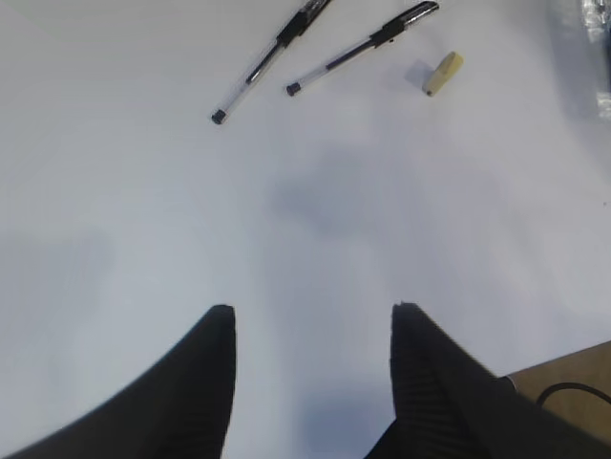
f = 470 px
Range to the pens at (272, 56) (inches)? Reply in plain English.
Seen from the camera, the pens at (272, 56) lies at a depth of 14.5 inches.
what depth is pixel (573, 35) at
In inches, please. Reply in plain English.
Pixel (573, 35) sits 16.5 inches from the camera.
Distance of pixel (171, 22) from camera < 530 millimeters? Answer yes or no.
yes
